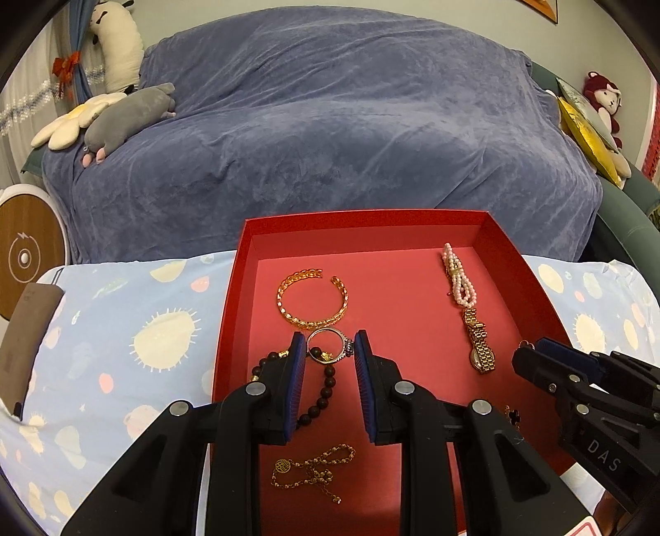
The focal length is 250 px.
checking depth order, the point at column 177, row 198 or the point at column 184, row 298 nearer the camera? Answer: point at column 184, row 298
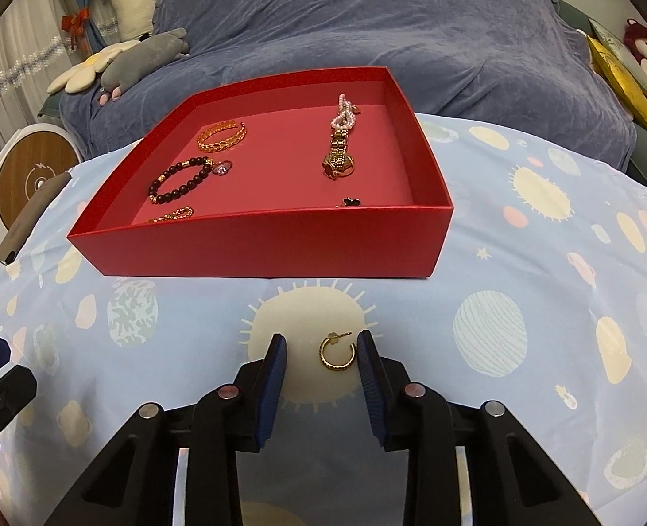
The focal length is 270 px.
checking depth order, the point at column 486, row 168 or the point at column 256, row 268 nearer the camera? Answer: point at column 256, row 268
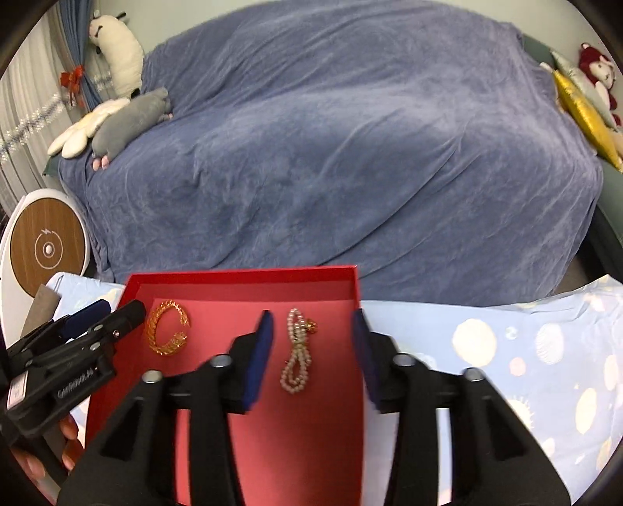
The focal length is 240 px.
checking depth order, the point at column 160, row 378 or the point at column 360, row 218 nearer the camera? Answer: point at column 160, row 378
